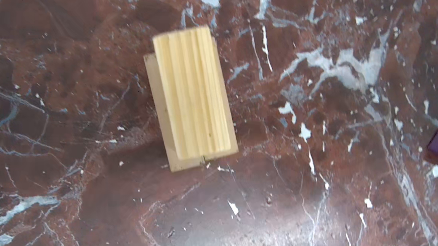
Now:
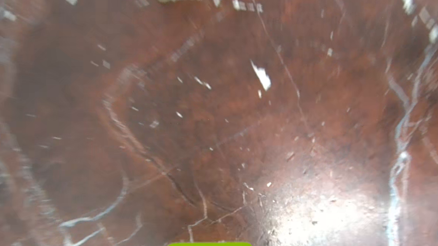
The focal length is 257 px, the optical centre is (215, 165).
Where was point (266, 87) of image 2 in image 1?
[235, 213]
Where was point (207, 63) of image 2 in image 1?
[202, 200]
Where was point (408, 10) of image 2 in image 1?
[313, 173]
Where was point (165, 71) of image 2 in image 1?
[177, 204]
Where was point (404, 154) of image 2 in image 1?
out of view
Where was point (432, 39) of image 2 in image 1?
[326, 188]
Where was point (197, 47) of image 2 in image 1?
[196, 191]
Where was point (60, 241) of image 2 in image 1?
out of view
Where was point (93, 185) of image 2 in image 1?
out of view
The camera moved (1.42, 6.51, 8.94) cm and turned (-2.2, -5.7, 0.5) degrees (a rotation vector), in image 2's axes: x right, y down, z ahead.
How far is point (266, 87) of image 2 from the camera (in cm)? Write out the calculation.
Same point in image 1: (235, 213)
Lens distortion: small, but non-square pixels can throw off triangulation
Depth ≈ 12.5 cm
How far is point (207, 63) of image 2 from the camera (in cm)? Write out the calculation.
Same point in image 1: (202, 200)
Lens distortion: small, but non-square pixels can throw off triangulation
Depth ≈ 12.4 cm
